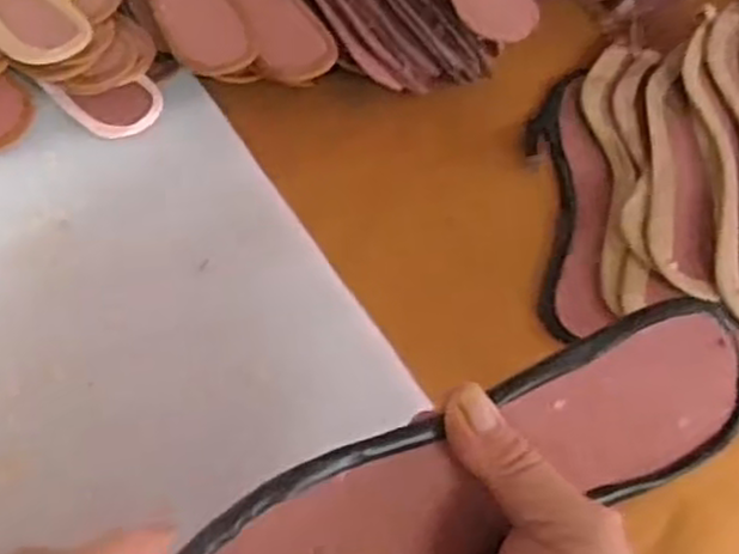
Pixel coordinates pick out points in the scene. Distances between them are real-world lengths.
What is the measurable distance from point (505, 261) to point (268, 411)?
6.88 inches

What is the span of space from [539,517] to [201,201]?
0.276 m

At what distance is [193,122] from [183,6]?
7.6cm

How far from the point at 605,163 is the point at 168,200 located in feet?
0.889

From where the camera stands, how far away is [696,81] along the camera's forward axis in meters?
0.606

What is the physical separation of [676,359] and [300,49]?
302 mm

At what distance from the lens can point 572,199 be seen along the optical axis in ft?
1.786

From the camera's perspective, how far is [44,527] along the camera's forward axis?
35.1 cm

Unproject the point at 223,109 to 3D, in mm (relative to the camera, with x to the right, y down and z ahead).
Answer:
(-95, -106, 537)

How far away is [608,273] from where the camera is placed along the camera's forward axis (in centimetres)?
50.7

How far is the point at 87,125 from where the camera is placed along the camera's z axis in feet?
1.621

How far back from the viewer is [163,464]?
38.5cm

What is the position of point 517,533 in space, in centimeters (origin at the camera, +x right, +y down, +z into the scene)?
(4.2, 7.7, 27.6)

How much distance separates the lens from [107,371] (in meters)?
0.403

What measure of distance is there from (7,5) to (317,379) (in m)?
0.291

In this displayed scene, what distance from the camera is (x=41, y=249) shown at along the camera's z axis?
1.456ft

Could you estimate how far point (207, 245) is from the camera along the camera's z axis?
0.460 m

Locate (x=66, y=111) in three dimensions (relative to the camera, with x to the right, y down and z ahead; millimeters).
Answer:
(-184, -99, 496)
